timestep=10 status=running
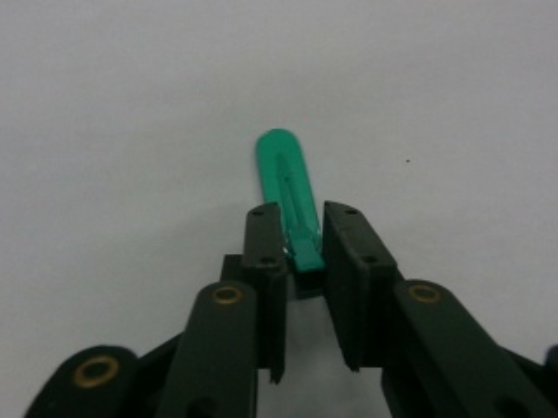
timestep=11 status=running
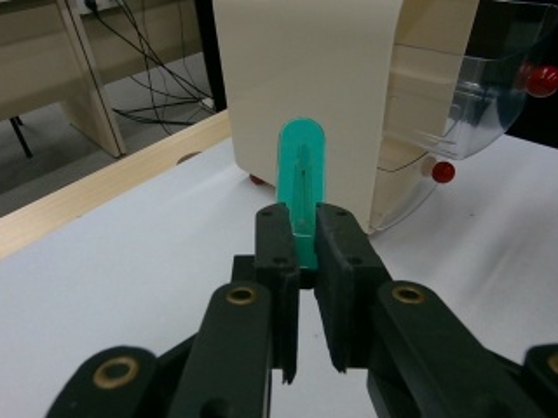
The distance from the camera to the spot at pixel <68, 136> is 1.949 m.
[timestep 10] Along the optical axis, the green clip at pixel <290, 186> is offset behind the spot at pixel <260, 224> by 0.039 m.
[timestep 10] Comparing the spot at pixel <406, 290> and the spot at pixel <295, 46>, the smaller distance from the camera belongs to the spot at pixel <406, 290>.
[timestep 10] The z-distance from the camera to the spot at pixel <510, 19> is 0.162 m.
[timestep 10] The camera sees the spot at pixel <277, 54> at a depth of 0.156 m.
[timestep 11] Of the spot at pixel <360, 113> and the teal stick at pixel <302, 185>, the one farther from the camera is the spot at pixel <360, 113>.
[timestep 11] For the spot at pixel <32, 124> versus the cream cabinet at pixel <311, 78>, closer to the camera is the cream cabinet at pixel <311, 78>.
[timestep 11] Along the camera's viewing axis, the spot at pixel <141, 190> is 0.404 m out.
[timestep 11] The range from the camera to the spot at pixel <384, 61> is 0.220 m.
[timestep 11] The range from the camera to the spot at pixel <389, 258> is 0.314 m.
